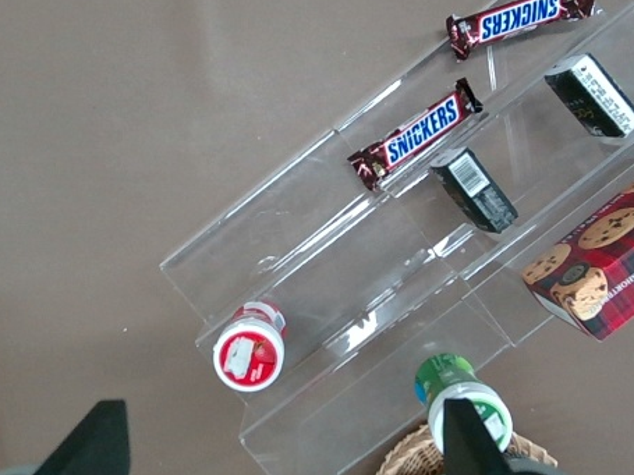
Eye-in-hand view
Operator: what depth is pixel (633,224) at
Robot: 0.371 meters
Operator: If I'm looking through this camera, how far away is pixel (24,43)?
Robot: 0.569 meters
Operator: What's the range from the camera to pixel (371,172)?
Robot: 0.511 meters
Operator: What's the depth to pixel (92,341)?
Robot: 0.607 meters
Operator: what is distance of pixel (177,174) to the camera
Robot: 0.586 meters
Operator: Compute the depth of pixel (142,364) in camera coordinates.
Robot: 0.609 meters
